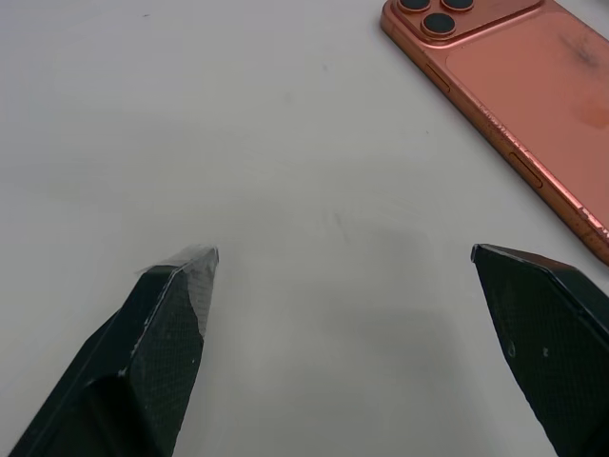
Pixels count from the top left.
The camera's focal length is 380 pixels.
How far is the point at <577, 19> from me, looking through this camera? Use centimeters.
15.6 cm
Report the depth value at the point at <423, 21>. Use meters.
0.154 m
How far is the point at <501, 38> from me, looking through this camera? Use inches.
6.1 in
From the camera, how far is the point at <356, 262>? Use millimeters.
120 mm
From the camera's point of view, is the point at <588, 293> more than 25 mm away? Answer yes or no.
Yes
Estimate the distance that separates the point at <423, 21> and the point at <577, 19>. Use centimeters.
6.5 cm
